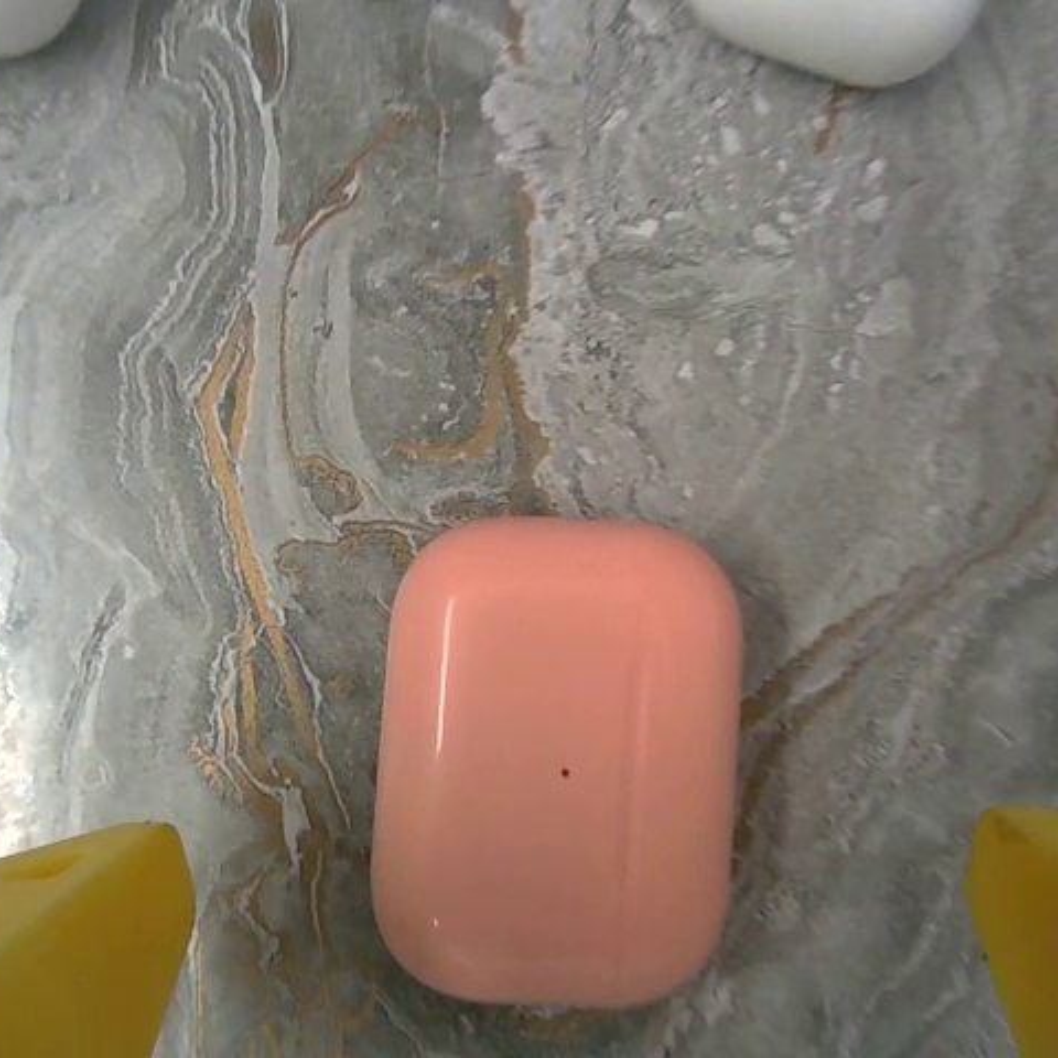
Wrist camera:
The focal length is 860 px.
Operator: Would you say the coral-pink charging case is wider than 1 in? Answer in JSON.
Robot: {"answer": true}
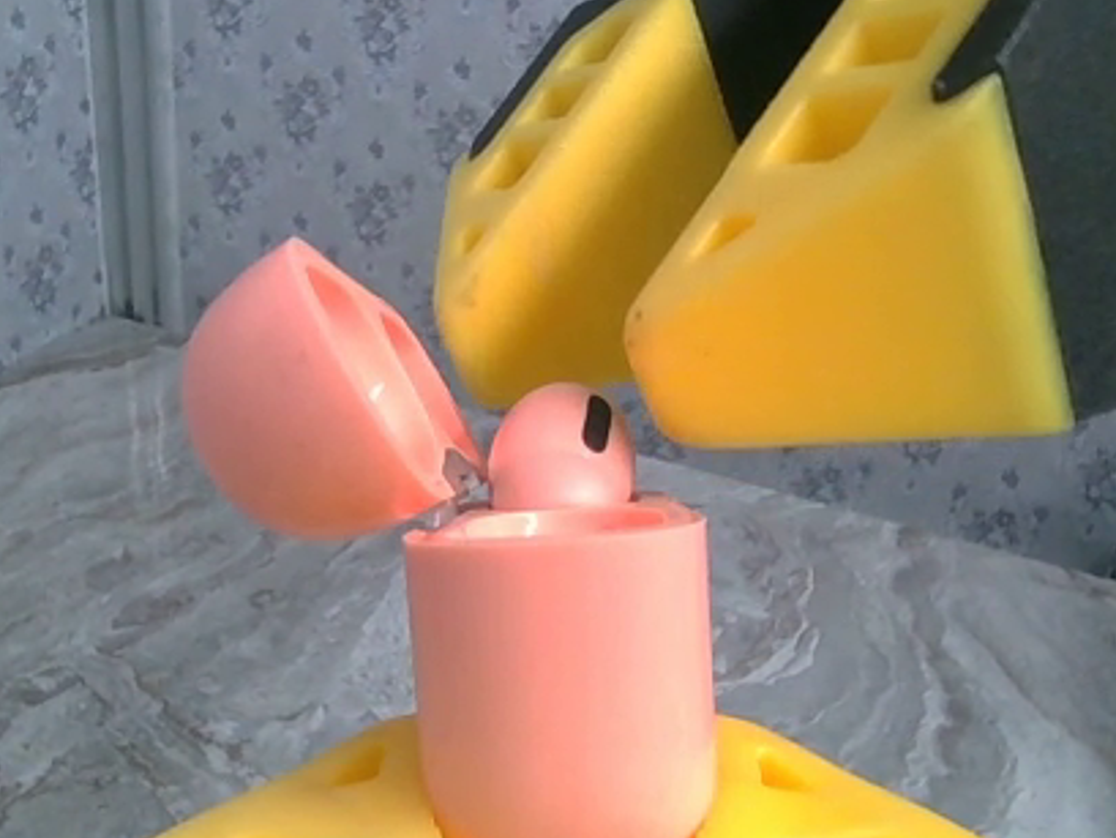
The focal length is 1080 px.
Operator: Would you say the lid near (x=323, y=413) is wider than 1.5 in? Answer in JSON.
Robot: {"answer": false}
